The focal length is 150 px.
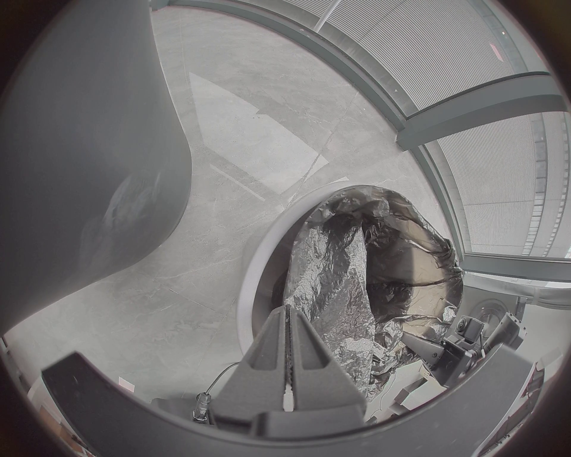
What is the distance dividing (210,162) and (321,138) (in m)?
0.309

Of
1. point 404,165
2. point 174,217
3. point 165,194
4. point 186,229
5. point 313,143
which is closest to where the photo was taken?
point 165,194

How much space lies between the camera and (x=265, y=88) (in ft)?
1.100

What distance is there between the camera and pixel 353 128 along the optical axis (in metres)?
0.443

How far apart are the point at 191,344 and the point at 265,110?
0.611 metres

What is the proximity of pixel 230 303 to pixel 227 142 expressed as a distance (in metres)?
0.362

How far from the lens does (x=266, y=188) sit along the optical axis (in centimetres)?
34.3

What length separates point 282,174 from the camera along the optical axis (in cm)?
35.6

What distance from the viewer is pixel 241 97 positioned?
1.029 ft

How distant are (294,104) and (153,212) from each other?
1.469 ft

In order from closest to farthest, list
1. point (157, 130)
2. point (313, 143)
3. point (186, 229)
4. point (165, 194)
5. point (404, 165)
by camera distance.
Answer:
point (157, 130) < point (165, 194) < point (186, 229) < point (313, 143) < point (404, 165)

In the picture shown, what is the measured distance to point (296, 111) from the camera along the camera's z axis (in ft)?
1.211

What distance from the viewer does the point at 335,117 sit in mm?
417

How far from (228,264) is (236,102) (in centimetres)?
40.1

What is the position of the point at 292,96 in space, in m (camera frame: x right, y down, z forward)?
(0.021, -0.393, 0.364)

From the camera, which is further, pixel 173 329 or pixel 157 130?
pixel 173 329

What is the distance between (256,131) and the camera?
33.2 centimetres

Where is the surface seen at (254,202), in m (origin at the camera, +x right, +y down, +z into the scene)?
(-0.069, -0.061, 0.333)

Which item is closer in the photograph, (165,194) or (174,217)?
(165,194)

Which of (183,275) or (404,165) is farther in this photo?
(404,165)

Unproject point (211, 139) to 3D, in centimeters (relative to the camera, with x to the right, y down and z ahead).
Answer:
(-16.8, -20.5, 29.6)

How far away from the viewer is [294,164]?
0.366 meters

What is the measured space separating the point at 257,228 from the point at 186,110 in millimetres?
338
